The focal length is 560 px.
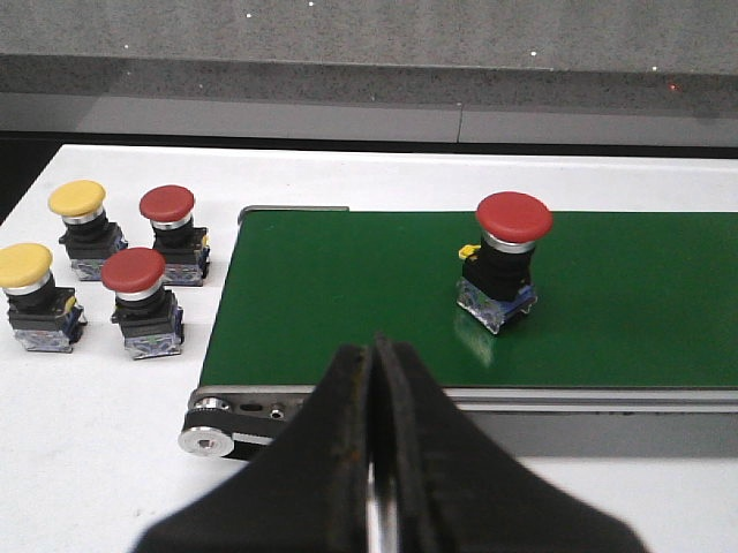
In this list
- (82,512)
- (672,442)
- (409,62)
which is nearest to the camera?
(82,512)

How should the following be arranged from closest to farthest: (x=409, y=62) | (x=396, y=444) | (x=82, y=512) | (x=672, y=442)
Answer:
(x=396, y=444), (x=82, y=512), (x=672, y=442), (x=409, y=62)

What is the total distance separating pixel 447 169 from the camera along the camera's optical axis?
22.40 inches

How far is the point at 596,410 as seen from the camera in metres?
0.31

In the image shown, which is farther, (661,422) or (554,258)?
(554,258)

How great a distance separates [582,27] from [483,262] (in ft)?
1.33

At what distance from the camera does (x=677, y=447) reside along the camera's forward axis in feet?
1.12

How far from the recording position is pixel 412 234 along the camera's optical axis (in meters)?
0.39

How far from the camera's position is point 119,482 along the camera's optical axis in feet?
1.07

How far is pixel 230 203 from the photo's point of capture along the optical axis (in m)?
0.53

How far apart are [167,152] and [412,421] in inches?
22.07

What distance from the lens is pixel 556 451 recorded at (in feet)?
1.13

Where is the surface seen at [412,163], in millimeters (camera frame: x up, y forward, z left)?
(90, 579, -43)

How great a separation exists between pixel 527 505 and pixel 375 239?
32.8cm

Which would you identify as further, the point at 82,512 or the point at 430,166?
the point at 430,166

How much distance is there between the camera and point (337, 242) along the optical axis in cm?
38.5

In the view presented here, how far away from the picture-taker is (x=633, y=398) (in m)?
0.30

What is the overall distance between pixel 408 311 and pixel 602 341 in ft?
0.36

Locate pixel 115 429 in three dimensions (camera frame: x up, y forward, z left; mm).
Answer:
(-110, 351, 157)

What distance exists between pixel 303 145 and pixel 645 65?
338 mm

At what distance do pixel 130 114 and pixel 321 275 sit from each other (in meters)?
0.34

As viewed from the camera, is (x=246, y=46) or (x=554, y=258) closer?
(x=554, y=258)

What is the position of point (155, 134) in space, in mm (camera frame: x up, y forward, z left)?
(123, 597, 226)
